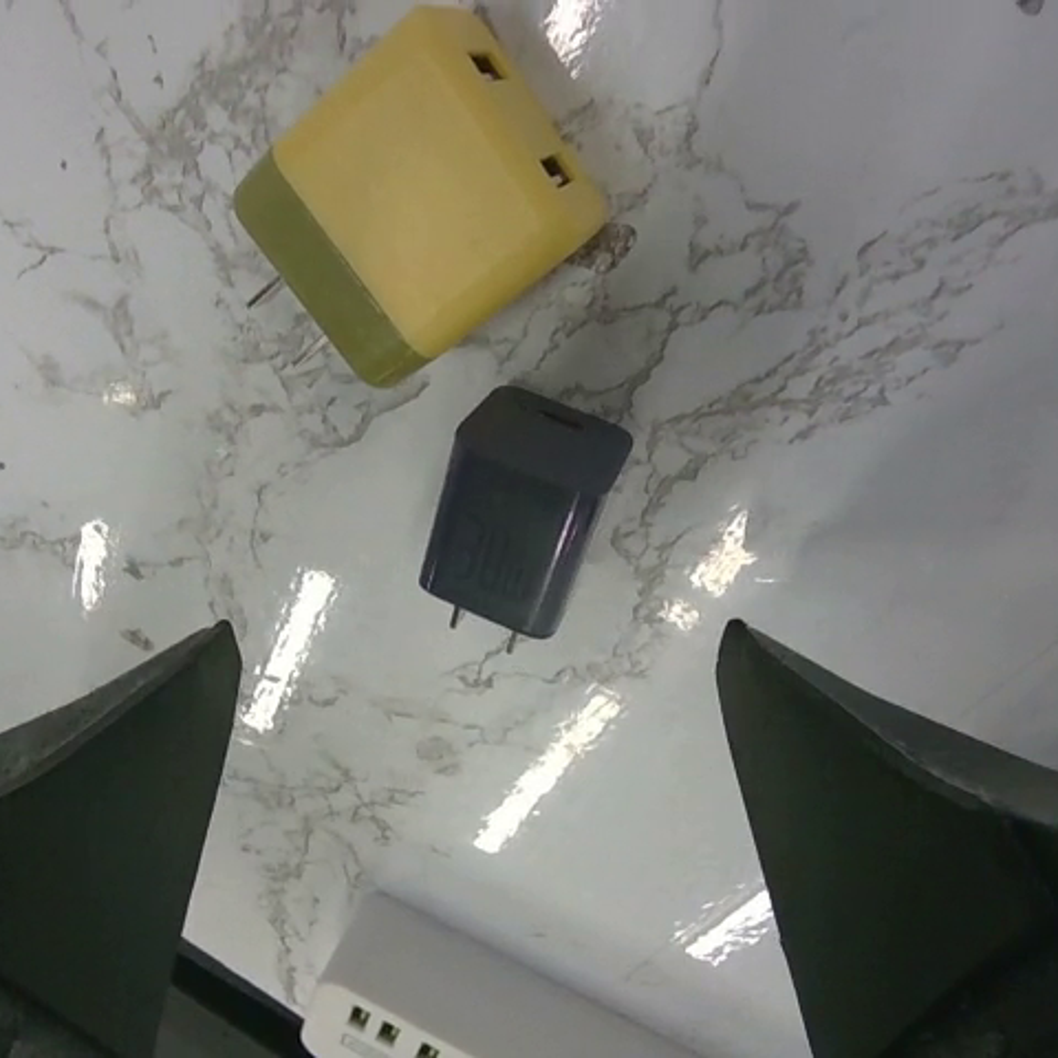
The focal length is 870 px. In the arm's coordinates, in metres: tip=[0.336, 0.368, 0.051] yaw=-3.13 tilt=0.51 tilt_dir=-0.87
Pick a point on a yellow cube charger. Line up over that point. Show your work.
Yellow cube charger: pixel (422, 195)
Going straight down, the gripper lands at: (492, 622)
Gap right in the image ≈ -0.010 m
Gap up in the image ≈ 0.073 m
Image right, in the arm's axes = (cos(yaw), sin(yaw)) = (cos(-3.13), sin(-3.13)) = (-1.000, -0.012)
Image up, in the arm's axes = (-sin(yaw), cos(yaw)) = (0.012, -1.000)
Move = gap right × image right + gap up × image up = -0.010 × (-1.000, -0.012) + 0.073 × (0.012, -1.000) = (0.011, -0.073) m
Goal = tip + move = (0.336, 0.368) + (0.011, -0.073) = (0.347, 0.295) m
Distance to move = √(0.011² + (-0.073)²) = 0.074 m
Lined up already (within 0.02 m)? 0.074 ≥ 0.02, so no
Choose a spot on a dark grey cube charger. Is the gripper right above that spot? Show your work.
Dark grey cube charger: pixel (525, 512)
Going straight down, the gripper lands at: (492, 622)
Gap right in the image ≈ 0.006 m
Gap up in the image ≈ 0.024 m
Image right, in the arm's axes = (cos(yaw), sin(yaw)) = (cos(-3.13), sin(-3.13)) = (-1.000, -0.012)
Image up, in the arm's axes = (-sin(yaw), cos(yaw)) = (0.012, -1.000)
Move = gap right × image right + gap up × image up = 0.006 × (-1.000, -0.012) + 0.024 × (0.012, -1.000) = (-0.006, -0.024) m
Goal = tip + move = (0.336, 0.368) + (-0.006, -0.024) = (0.330, 0.344) m
Distance to move = √((-0.006)² + (-0.024)²) = 0.025 m
Lined up (within 0.02 m)? 0.025 ≥ 0.02, so no
